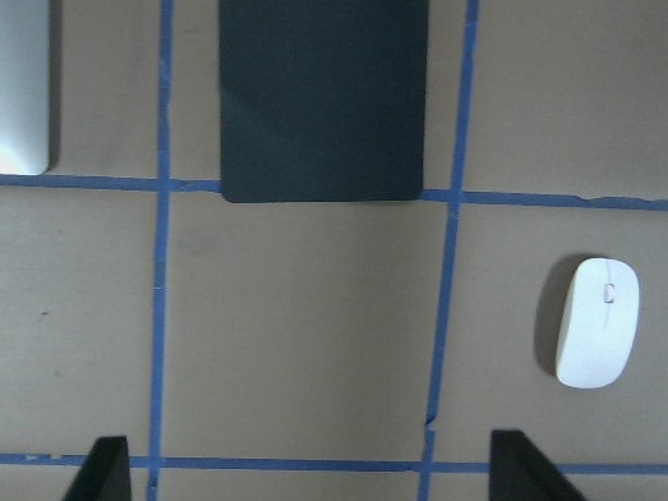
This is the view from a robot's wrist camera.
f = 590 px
For the white mouse @ (598, 327), the width is 63 mm.
Seen from the camera, the white mouse @ (598, 327) lies at a depth of 491 mm.
Judging from the image, the white mouse @ (598, 327) is about 110 mm long.
